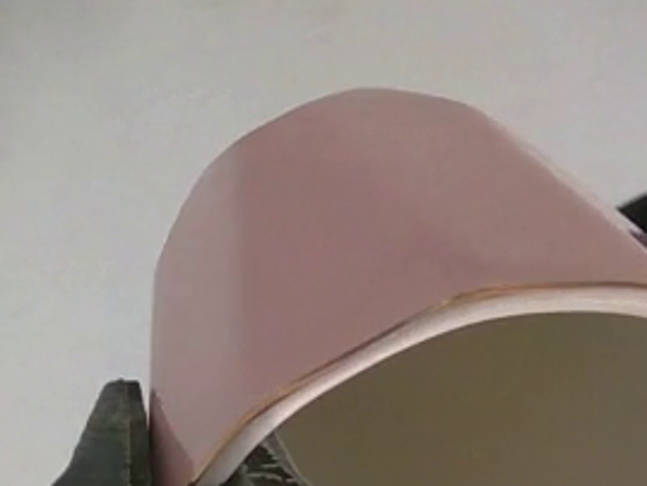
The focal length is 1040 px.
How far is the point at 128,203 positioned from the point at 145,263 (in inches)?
0.69

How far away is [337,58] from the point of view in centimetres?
31.2

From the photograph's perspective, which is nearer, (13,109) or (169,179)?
(13,109)

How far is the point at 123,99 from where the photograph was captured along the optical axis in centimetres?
27.1

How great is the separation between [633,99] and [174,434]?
0.324m

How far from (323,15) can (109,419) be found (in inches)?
8.13

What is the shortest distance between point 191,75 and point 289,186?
15.2 centimetres

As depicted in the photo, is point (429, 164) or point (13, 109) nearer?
point (429, 164)

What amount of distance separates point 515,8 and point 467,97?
36 millimetres

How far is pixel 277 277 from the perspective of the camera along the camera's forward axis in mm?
117

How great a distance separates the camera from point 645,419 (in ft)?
0.476

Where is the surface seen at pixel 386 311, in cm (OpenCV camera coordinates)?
(0.6, 0.7, 10.2)

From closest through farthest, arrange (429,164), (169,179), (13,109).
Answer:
(429,164)
(13,109)
(169,179)

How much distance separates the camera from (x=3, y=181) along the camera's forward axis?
254 mm

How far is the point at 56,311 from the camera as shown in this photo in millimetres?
267

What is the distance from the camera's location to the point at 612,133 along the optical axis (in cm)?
39.2

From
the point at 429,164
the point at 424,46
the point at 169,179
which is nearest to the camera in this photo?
the point at 429,164

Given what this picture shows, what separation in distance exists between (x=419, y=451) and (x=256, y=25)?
16.7cm

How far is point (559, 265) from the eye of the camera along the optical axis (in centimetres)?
10.9

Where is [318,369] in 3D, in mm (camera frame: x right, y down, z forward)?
(-1, 12, 98)

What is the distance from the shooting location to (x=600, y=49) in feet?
1.255

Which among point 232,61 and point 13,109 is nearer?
point 13,109

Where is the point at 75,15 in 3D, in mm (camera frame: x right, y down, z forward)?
(-64, -58, 261)
